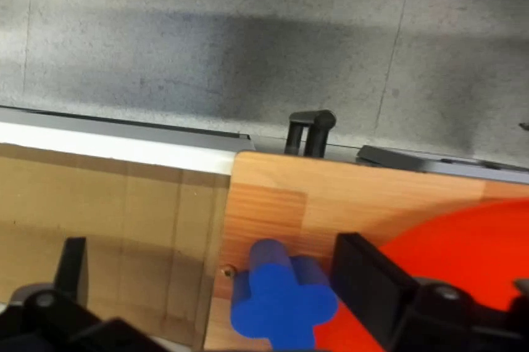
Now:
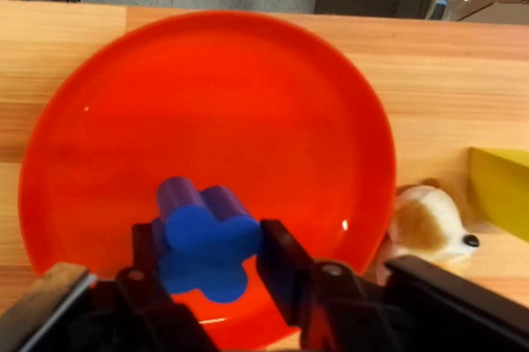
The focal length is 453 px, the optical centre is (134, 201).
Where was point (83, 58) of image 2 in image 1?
[419, 225]
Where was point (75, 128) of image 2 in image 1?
hidden
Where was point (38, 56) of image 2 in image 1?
[370, 218]
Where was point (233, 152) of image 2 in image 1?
out of view
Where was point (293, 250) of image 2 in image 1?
on the gripper
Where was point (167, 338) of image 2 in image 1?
on the gripper
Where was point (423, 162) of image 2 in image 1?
out of view
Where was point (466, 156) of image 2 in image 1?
out of view
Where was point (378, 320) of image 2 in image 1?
on the gripper
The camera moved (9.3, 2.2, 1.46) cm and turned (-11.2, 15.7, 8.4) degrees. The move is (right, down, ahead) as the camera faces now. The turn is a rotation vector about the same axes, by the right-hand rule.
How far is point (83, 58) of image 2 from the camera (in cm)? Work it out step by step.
In image 1: (419, 225)
Lens distortion: small
Corrected for the turn = (419, 225) rotated by (11.2, -15.7, -8.4) degrees = (265, 109)
Parallax in x = 265 − 83 = 182 px
Pixels from centre = 265 − 134 = 131 px
Depth = (focal length × move right − pixels from centre × move ahead) / parallax = (453 × 9.3 − 131 × 1.46) / 182 = (4212.9 − 191.26) / 182 = 4021.64 / 182 = 22.1 cm
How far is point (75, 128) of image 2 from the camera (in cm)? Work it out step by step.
In image 1: hidden, so can't triangulate
Depth ≈ 23.4 cm
